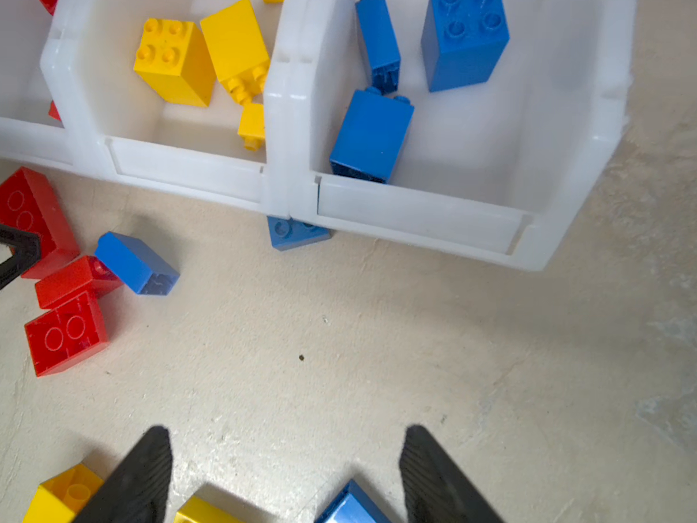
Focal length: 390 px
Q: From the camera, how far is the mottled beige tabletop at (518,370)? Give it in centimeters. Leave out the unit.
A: 21.9
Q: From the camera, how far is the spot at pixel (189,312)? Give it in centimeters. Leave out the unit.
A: 23.3
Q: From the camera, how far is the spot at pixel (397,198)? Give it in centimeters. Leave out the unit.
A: 18.5
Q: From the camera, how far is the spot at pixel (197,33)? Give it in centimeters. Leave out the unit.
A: 20.8
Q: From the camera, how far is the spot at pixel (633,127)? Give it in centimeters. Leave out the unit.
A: 22.5
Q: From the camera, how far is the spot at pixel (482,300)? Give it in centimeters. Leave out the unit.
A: 22.3
